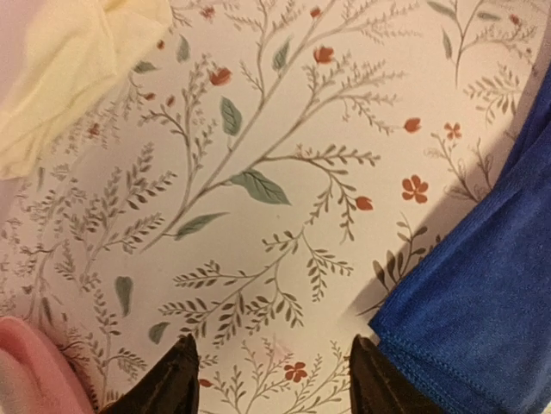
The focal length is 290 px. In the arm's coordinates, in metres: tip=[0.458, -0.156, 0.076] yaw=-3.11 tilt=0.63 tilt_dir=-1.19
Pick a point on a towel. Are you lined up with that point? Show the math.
Towel: at (83, 43)
Where the gripper would land if lowered straight down: (304, 310)
Offset right in the picture ≈ -0.187 m
Offset up in the picture ≈ 0.212 m
Picture right, in the arm's axes = (cos(yaw), sin(yaw)) = (cos(-3.11), sin(-3.11)) = (-1.000, -0.032)
Picture up, in the arm's axes = (-sin(yaw), cos(yaw)) = (0.032, -1.000)
Move = offset right × picture right + offset up × picture up = -0.187 × (-1.000, -0.032) + 0.212 × (0.032, -1.000) = (0.194, -0.206) m
Goal = tip + move = (0.458, -0.156) + (0.194, -0.206) = (0.652, -0.362) m
Length of the move = √(0.194² + (-0.206)²) = 0.283 m
Lined up (within 0.02 m)? 0.283 ≥ 0.02, so no
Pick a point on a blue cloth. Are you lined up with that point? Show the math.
Blue cloth: at (463, 327)
Where the gripper would land if lowered straight down: (304, 310)
Offset right in the picture ≈ 0.090 m
Offset up in the picture ≈ -0.010 m
Picture right, in the arm's axes = (cos(yaw), sin(yaw)) = (cos(-3.11), sin(-3.11)) = (-1.000, -0.032)
Picture up, in the arm's axes = (-sin(yaw), cos(yaw)) = (0.032, -1.000)
Move = offset right × picture right + offset up × picture up = 0.090 × (-1.000, -0.032) + (-0.010) × (0.032, -1.000) = (-0.090, 0.007) m
Goal = tip + move = (0.458, -0.156) + (-0.090, 0.007) = (0.368, -0.149) m
Length of the move = √((-0.090)² + 0.007²) = 0.090 m
Lined up (within 0.02 m)? 0.090 ≥ 0.02, so no
